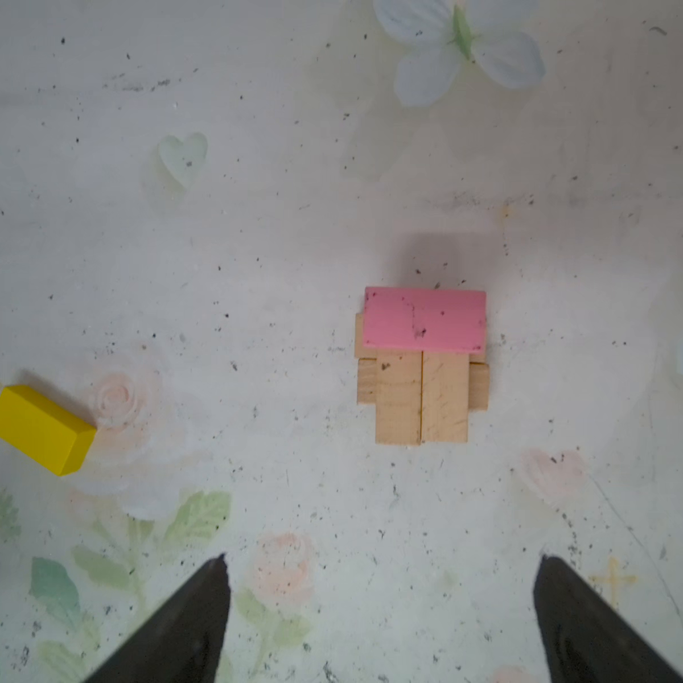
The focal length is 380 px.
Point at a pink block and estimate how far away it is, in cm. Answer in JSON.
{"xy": [410, 319], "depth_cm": 18.9}
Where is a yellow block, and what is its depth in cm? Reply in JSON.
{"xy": [31, 423], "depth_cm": 24.5}
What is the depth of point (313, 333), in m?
0.24
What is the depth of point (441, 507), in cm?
23.2
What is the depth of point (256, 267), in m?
0.24
